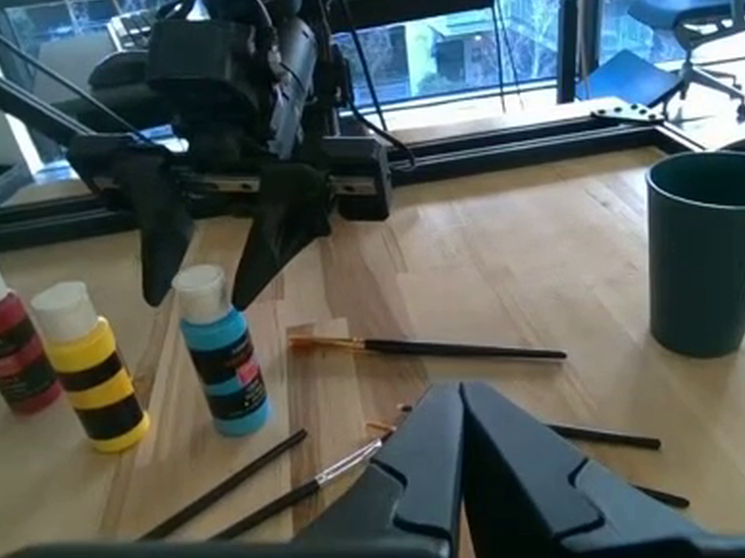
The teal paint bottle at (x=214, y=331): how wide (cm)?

3.2 cm.

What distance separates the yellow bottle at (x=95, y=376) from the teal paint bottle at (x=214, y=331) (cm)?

7.1 cm.

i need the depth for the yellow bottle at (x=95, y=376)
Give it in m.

0.331 m.

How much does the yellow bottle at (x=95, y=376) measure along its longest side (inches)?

4.0 in.

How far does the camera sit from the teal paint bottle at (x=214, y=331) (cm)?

32.3 cm.

